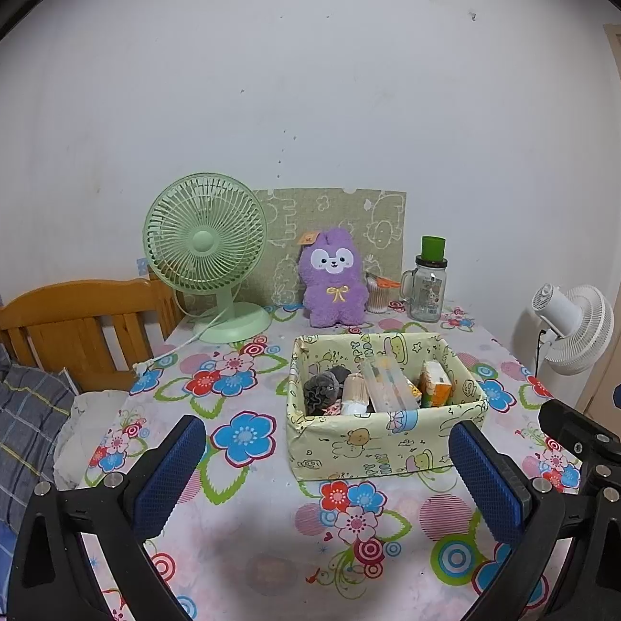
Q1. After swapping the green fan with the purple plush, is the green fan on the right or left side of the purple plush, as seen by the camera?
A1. right

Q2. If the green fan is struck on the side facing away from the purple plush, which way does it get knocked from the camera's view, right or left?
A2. right

